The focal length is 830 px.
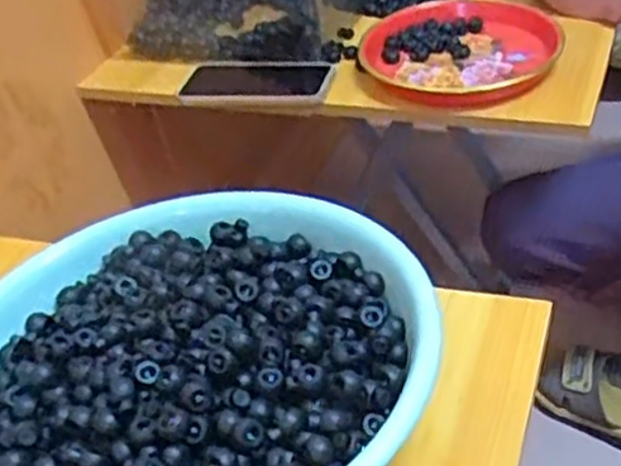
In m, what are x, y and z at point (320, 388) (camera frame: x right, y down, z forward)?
(0.006, 0.087, 0.463)

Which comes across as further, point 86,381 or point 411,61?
point 411,61

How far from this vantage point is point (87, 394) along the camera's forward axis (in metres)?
0.494

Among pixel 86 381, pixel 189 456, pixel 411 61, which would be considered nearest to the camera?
pixel 189 456

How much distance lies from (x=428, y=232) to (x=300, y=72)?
0.344 meters

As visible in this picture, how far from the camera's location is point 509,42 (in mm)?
929

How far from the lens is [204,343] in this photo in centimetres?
49.4

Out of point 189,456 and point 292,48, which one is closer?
point 189,456

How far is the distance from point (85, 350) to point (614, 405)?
784mm

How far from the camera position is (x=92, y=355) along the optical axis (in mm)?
517

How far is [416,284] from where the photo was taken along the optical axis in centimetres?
50.7

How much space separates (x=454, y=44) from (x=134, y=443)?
24.58 inches

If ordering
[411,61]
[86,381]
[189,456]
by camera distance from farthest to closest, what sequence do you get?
[411,61] → [86,381] → [189,456]

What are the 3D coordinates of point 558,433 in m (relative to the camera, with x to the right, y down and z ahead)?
(0.343, 0.277, 1.099)

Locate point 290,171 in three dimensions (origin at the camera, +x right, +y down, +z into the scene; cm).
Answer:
(-2.4, -8.1, 112.6)

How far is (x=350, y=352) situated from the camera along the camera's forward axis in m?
0.480

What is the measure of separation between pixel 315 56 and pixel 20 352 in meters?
0.507

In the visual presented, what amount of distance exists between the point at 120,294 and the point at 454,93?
1.395ft

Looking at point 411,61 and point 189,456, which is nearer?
point 189,456

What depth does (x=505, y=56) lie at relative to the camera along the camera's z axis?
90.3 centimetres

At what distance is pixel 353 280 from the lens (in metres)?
0.550

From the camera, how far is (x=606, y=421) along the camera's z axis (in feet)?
3.450

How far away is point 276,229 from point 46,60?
478 mm
